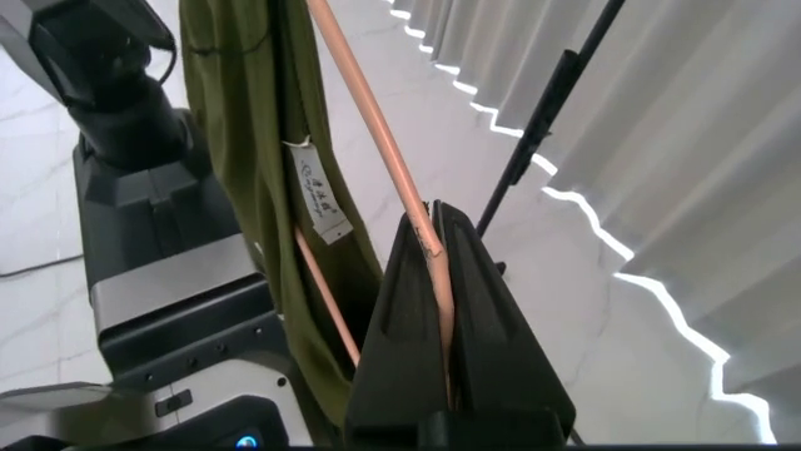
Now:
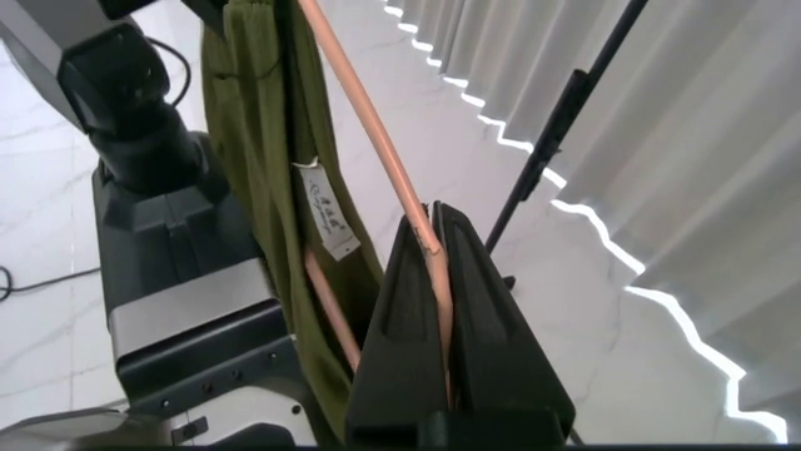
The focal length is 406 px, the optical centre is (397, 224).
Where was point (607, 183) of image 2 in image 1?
[598, 170]
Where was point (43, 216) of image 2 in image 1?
[27, 201]
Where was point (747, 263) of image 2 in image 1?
[734, 249]
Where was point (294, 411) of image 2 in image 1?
[280, 383]
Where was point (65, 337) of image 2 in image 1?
[52, 323]
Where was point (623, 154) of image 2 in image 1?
[614, 141]
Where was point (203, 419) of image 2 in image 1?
[187, 391]
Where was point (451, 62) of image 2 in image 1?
[443, 48]
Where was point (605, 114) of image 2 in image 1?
[596, 101]
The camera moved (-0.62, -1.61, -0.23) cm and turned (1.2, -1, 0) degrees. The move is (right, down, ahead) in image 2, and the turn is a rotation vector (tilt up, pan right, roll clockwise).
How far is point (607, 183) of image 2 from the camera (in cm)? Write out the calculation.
Match in image 1: (598, 170)
Lens distortion: small
Without the rotation = (598, 170) rotated by (-1.2, 1, 0) degrees = (606, 178)
Shift in y = 178 - 183 = -5 px, too small to triangulate
Depth by eye ≈ 142.3 cm
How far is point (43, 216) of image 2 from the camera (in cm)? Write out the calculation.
Match in image 1: (27, 201)
Lens distortion: small
Without the rotation = (27, 201) rotated by (-1.2, 1, 0) degrees = (40, 210)
Shift in y = 210 - 216 = -6 px, too small to triangulate
Depth by eye ≈ 119.3 cm
